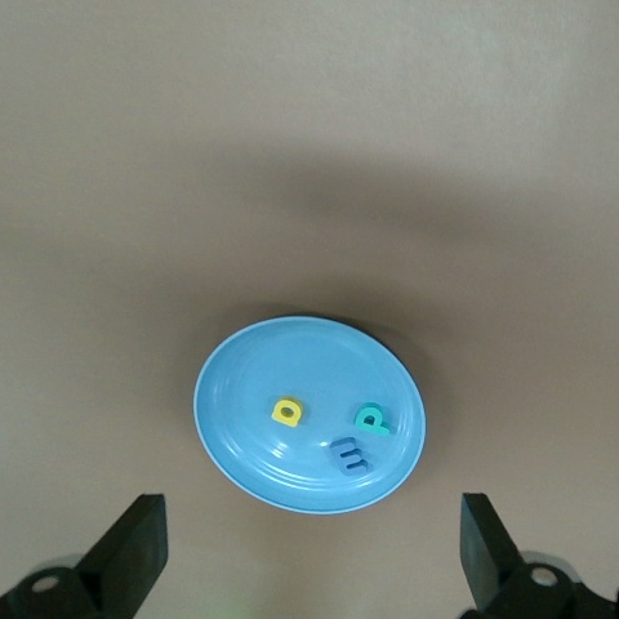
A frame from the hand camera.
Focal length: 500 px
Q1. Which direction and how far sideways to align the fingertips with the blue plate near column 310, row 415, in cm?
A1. Left 2.3 cm

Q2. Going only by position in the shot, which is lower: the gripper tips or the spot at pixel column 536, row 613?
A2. The spot at pixel column 536, row 613

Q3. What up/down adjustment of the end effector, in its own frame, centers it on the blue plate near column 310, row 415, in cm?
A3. Down 5.2 cm

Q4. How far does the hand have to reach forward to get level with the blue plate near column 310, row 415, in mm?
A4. Approx. 276 mm

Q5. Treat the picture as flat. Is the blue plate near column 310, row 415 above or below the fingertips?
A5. Above

